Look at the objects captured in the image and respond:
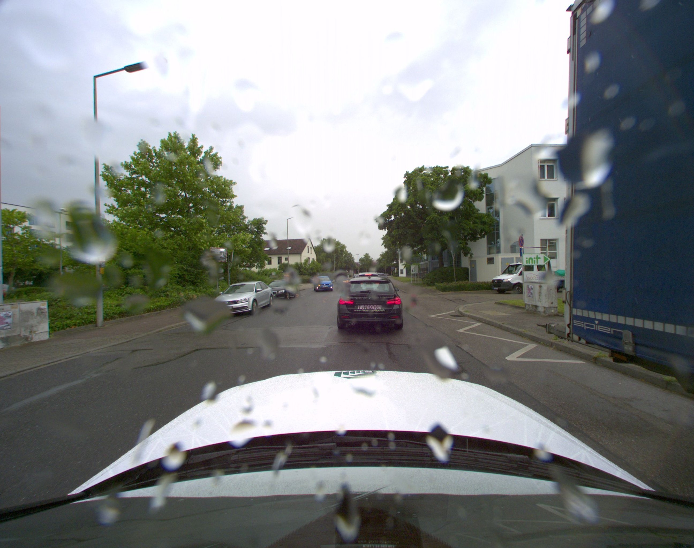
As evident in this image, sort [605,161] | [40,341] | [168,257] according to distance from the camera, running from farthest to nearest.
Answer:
[168,257]
[40,341]
[605,161]

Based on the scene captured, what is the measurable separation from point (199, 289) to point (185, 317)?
257 inches

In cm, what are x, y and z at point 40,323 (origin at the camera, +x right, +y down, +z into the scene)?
(-821, 133, 685)

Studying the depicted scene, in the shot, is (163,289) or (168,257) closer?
(163,289)

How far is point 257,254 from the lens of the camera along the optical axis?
96.0 ft

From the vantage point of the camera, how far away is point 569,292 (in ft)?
7.28

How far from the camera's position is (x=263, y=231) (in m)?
28.3

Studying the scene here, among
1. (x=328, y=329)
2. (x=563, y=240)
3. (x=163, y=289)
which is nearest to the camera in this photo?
(x=563, y=240)

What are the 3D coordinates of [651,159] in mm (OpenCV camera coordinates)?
(1880, -697, 1629)

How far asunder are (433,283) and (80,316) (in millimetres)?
25090

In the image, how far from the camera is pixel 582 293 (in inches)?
83.2

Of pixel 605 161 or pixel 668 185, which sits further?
pixel 605 161

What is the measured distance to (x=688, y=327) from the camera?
143 centimetres

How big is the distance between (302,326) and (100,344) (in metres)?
5.22

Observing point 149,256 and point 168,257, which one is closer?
point 149,256

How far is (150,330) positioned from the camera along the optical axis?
839 centimetres

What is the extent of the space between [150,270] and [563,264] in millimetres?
16194

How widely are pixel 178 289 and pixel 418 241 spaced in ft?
68.1

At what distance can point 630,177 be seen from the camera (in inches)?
69.1

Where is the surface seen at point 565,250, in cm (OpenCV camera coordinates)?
(187, -19, 228)

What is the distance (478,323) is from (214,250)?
16009 millimetres

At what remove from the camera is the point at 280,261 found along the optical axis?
6000 centimetres

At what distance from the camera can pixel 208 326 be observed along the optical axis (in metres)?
8.84
